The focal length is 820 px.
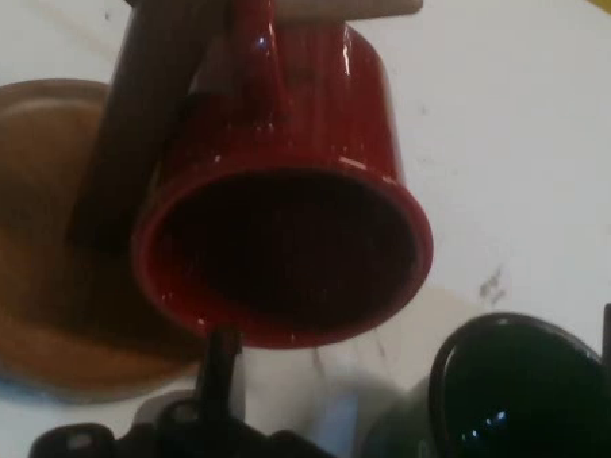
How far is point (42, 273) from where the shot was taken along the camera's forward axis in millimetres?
312

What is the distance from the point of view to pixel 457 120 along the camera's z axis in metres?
0.487

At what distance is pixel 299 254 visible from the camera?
12.37 inches

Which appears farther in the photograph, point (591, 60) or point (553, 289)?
point (591, 60)

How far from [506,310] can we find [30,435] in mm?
236

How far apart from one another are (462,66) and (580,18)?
0.144 meters

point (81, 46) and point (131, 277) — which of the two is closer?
point (131, 277)

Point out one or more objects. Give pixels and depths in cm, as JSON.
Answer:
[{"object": "red mug", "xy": [285, 189], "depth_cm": 32.5}]

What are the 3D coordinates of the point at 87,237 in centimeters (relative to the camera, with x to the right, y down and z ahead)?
(-8.5, 0.3, 31.7)

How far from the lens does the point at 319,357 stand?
0.359 m

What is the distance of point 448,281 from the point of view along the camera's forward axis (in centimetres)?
41.3

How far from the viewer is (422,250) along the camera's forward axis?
0.268 m

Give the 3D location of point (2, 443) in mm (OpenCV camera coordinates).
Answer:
(-107, 76, 289)

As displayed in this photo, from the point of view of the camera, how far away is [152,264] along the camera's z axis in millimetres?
272

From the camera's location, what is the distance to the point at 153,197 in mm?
252

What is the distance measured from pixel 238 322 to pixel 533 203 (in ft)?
0.778

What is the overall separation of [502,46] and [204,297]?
0.338 m

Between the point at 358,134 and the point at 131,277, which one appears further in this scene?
the point at 131,277
